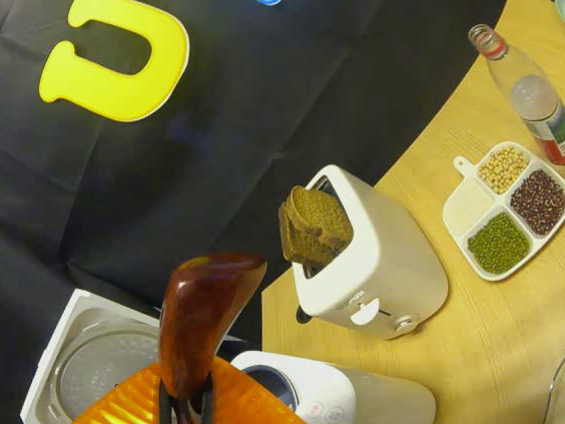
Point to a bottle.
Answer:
(534, 100)

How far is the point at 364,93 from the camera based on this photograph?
58.4 cm

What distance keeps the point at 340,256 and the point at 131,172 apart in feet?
1.688

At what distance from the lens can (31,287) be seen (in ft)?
2.246

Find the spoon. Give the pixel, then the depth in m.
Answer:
(204, 311), 0.086 m

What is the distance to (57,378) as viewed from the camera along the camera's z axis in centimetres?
26.9

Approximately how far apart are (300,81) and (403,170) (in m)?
0.267

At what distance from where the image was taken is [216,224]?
741mm

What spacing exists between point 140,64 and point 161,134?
17.3 cm

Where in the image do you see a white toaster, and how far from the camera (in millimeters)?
(385, 267), 321 millimeters

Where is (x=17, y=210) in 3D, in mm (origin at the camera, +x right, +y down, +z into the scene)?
(-708, -8, 665)

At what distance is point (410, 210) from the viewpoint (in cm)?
52.5

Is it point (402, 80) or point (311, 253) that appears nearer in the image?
point (311, 253)

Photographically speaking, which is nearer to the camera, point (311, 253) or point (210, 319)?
point (210, 319)

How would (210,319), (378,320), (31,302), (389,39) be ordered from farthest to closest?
(31,302) → (389,39) → (378,320) → (210,319)

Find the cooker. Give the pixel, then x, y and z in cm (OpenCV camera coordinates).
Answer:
[340,401], at (5.6, 15.8, 20.6)

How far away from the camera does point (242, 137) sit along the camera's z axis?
0.630 m

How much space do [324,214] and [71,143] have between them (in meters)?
0.573

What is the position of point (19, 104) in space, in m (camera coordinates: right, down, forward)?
(-0.573, -0.296, 0.520)

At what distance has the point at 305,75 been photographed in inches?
22.22

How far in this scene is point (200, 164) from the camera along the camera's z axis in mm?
656
